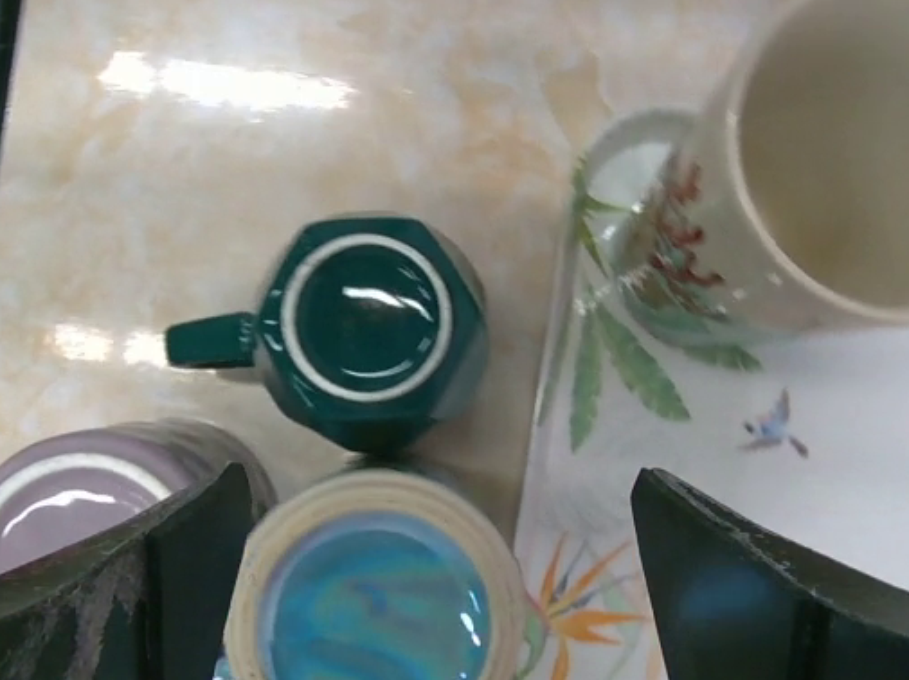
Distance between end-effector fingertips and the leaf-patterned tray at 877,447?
About 254 millimetres from the leaf-patterned tray at 877,447.
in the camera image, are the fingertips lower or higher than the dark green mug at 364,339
The fingertips are lower in the camera image.
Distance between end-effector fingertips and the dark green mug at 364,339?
About 62 millimetres from the dark green mug at 364,339.
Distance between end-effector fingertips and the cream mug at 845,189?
About 185 millimetres from the cream mug at 845,189.
